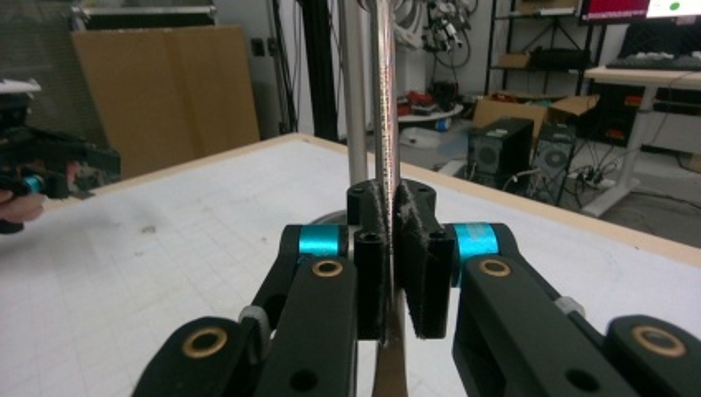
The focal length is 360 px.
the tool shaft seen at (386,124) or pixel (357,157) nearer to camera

the tool shaft seen at (386,124)

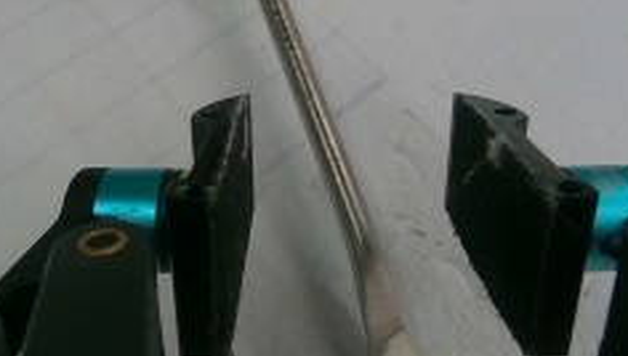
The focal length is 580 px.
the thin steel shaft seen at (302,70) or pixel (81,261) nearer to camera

pixel (81,261)

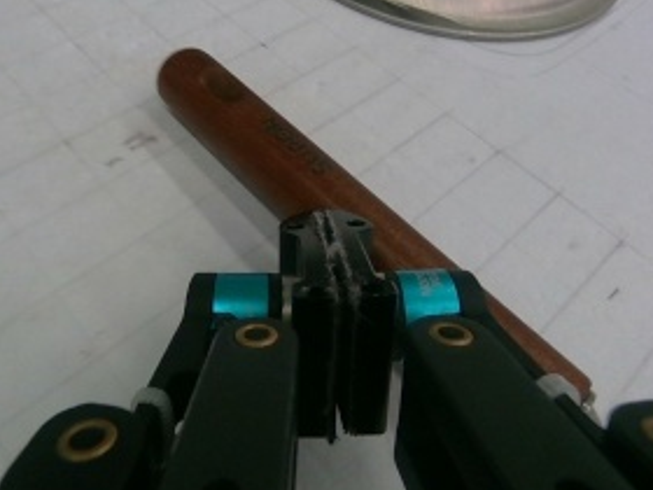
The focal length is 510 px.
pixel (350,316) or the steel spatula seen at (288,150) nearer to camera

pixel (350,316)

